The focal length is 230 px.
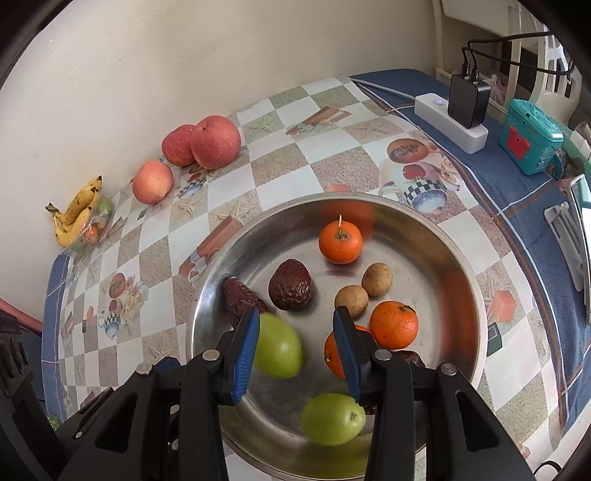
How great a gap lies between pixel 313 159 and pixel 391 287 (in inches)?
6.60

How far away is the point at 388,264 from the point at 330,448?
16.3 cm

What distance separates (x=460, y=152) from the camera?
216 mm

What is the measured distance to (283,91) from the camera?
373mm

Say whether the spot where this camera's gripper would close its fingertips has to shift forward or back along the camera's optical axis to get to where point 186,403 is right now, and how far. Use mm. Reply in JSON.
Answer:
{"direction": "back", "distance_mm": 75}

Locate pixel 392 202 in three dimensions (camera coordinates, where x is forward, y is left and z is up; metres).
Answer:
(0.174, -0.082, 0.044)

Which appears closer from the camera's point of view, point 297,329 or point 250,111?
point 297,329

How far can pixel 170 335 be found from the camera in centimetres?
21.7

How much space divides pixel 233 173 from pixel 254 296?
18.8 centimetres

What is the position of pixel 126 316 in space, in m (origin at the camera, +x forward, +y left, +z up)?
(0.249, 0.239, -0.088)

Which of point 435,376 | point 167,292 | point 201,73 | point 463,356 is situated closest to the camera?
point 435,376

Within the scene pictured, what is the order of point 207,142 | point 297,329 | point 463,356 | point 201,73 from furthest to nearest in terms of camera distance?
point 201,73 → point 207,142 → point 297,329 → point 463,356

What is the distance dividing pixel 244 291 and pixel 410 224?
15.0 cm

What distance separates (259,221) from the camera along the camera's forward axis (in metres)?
0.20

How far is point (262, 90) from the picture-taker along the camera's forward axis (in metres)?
0.36

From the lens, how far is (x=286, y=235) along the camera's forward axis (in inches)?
8.35

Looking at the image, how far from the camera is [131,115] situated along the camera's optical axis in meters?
0.30

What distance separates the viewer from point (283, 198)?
238 mm

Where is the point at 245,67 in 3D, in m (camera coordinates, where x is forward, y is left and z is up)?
(0.310, 0.092, 0.350)

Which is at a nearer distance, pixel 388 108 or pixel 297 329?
pixel 297 329

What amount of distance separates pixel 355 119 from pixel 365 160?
108 millimetres

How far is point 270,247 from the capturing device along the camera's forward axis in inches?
8.41

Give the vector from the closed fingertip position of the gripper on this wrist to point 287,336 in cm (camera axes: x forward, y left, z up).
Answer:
(3.0, 0.6, -2.4)

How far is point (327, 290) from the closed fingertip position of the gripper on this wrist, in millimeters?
70

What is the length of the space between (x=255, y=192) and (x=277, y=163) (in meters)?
0.05

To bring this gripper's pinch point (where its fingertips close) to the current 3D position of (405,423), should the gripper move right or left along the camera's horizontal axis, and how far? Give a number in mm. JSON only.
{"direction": "right", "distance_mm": 28}

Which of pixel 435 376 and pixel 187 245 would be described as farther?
pixel 187 245
